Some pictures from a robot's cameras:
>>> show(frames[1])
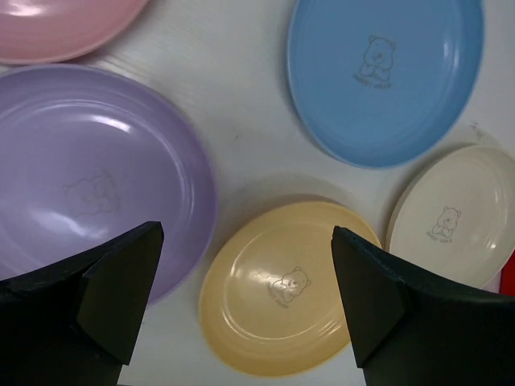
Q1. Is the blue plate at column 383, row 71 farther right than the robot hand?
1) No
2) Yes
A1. 2

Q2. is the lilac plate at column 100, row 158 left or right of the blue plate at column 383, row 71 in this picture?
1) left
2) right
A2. 1

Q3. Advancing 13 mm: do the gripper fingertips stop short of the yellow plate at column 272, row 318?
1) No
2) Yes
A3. 2

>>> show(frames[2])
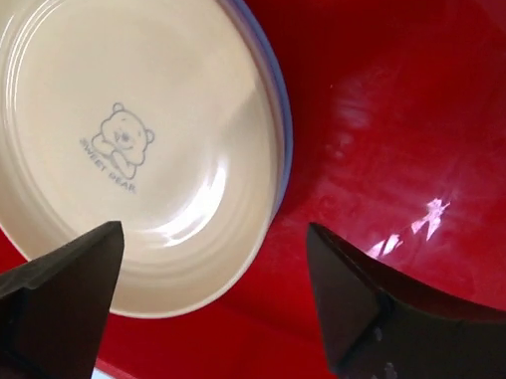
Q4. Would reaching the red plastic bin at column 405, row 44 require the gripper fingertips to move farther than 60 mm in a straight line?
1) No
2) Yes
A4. 2

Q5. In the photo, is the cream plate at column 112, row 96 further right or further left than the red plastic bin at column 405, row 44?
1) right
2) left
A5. 2

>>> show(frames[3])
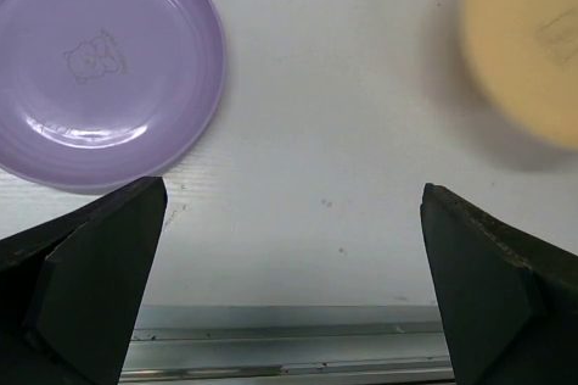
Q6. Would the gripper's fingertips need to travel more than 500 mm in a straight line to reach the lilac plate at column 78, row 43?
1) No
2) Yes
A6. 1

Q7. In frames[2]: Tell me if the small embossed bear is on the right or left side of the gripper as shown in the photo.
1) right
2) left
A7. 2

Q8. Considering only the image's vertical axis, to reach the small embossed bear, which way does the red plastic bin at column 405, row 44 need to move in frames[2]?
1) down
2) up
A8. 1

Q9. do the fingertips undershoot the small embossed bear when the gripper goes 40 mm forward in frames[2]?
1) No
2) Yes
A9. 2

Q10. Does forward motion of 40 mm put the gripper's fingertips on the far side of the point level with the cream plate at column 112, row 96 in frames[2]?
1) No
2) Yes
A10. 1

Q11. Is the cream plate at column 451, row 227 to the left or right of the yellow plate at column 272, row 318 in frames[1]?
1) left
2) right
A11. 2

